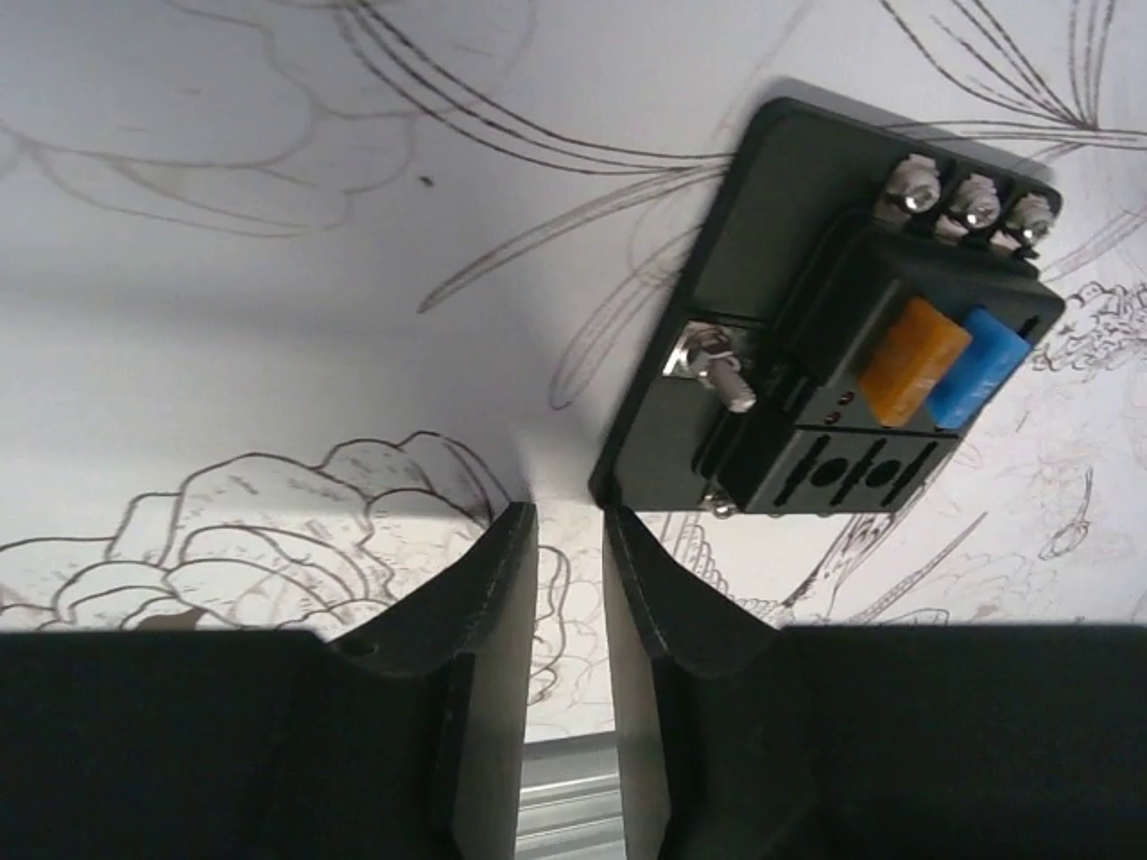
Q1. Report the depth value at the tiny blue fuse near (997, 350). Answer in centimetres.
A1. 11.6 cm

Q2. In the real world, how wide is the yellow fuse near (922, 344), in centimetres?
A2. 1.1 cm

Q3. Measure the yellow fuse near (922, 344) for me, longest side. Answer in centimetres.
A3. 1.9 cm

Q4. Any idea how far the tiny blue fuse near (997, 350) is from the yellow fuse near (922, 344), in centimetres?
A4. 1.6 cm

